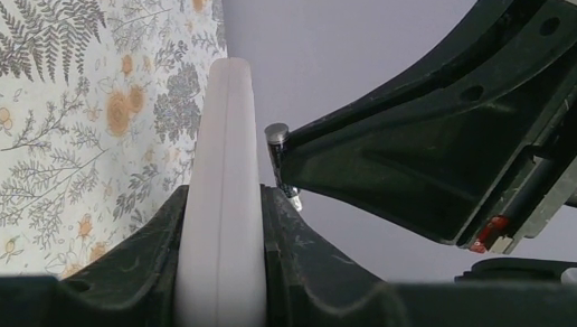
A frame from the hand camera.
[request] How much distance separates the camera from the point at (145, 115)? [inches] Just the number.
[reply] 20.6
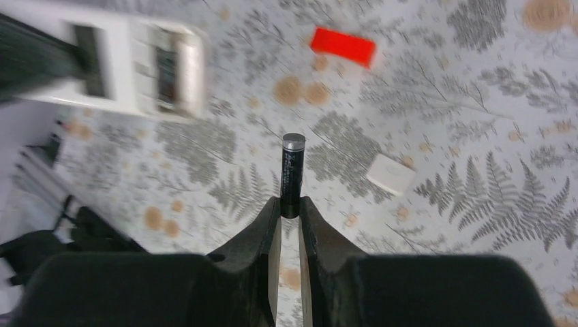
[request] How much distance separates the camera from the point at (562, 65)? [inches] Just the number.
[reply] 11.6
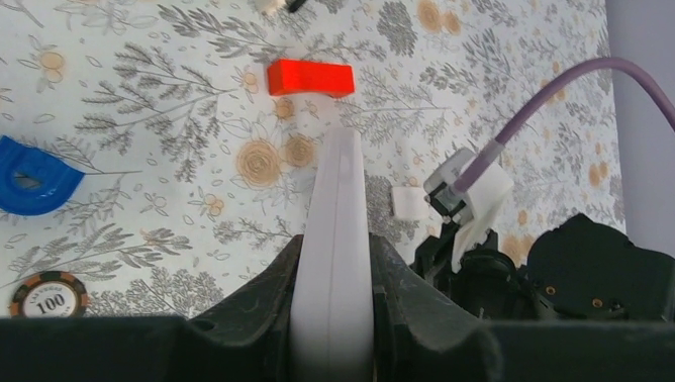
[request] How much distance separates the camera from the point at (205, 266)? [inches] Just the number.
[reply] 13.1
